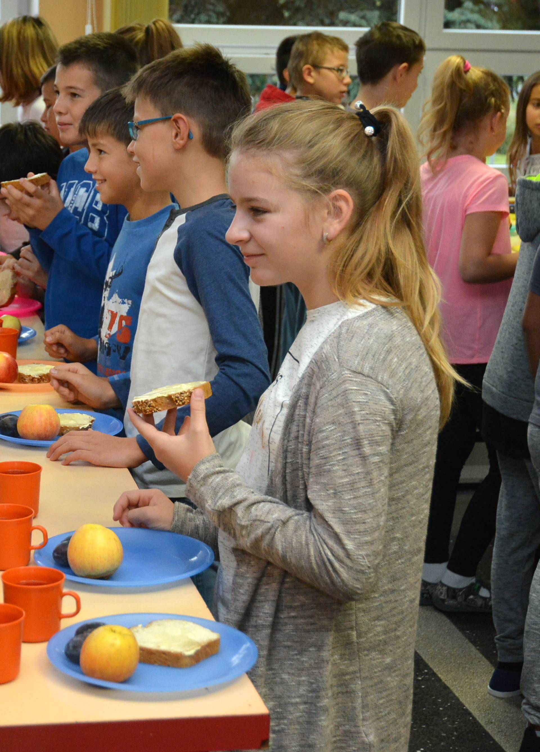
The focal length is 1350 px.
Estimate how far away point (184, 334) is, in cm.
217.9
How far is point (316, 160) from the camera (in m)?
1.684
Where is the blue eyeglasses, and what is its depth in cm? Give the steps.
Pixel: (147, 123)
Endpoints: (128, 127), (190, 131)
Size in the image = sqrt((190 - 128)^2 + (131 - 127)^2) = 62 px
True size: about 10.5 cm
Distance = focal length * true size / size in the image = 1350 * 10.5 / 62 = 228.6 cm
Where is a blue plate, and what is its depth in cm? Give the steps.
Pixel: (165, 675)
Endpoints: (47, 653), (256, 660)
Size in the image = sqrt((256 - 47)^2 + (660 - 653)^2) = 209 px
True size: about 22.4 cm
Distance = focal length * true size / size in the image = 1350 * 22.4 / 209 = 144.7 cm
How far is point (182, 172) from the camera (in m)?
2.237
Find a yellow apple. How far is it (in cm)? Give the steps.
Pixel: (110, 653)
Endpoints: (81, 669), (135, 638)
Size in the image = sqrt((135 - 81)^2 + (669 - 638)^2) = 62 px
True size: about 6.5 cm
Distance = focal length * true size / size in the image = 1350 * 6.5 / 62 = 141.5 cm
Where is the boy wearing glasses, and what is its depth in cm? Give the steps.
Pixel: (183, 274)
Endpoints: (164, 492), (201, 44)
Size in the image = sqrt((201 - 164)^2 + (492 - 44)^2) = 450 px
True size: about 73.5 cm
Distance = focal length * true size / size in the image = 1350 * 73.5 / 450 = 220.5 cm
